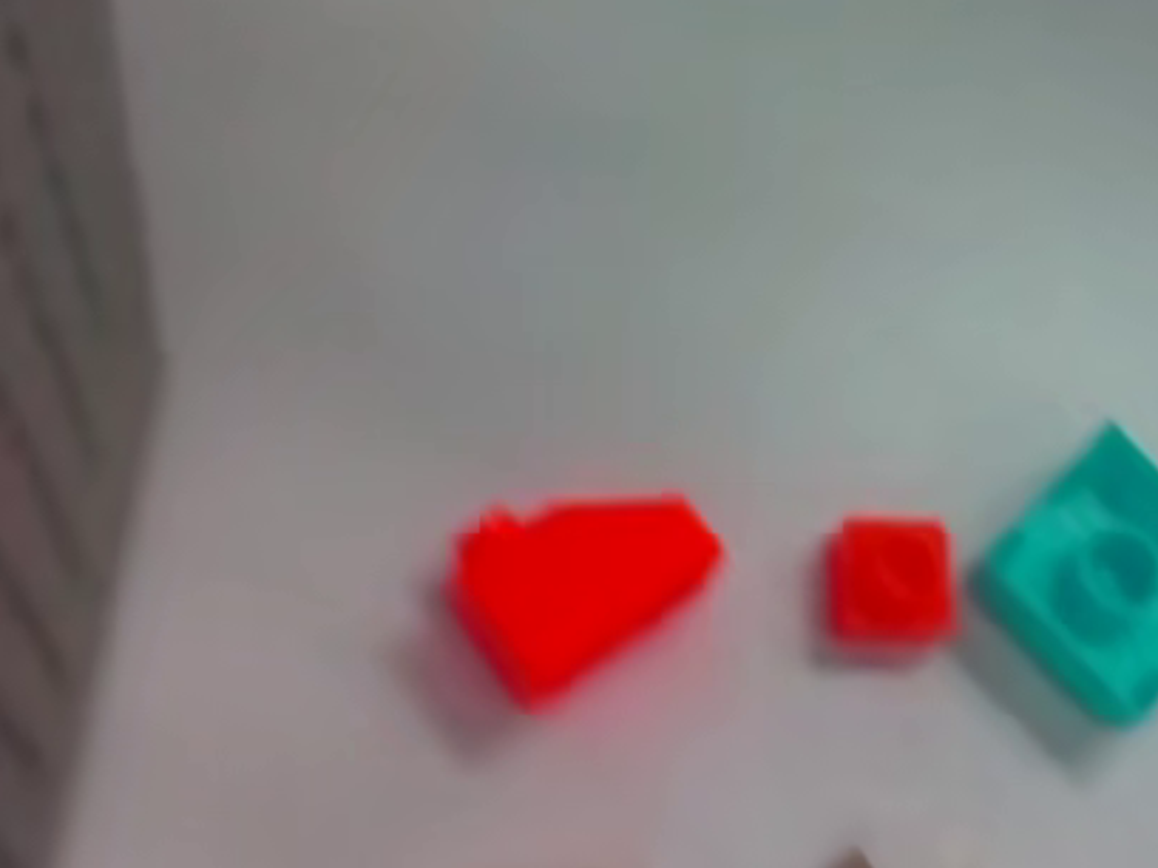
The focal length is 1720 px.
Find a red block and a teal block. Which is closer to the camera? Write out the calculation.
Red block: at (554, 588), depth ≈ 22.8 cm
Teal block: at (1116, 577), depth ≈ 25.7 cm
Comparison: 22.8 < 25.7
Closer to the camera: red block
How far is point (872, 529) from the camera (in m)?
0.248
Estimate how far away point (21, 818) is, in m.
0.181
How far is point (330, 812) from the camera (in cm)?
22.4
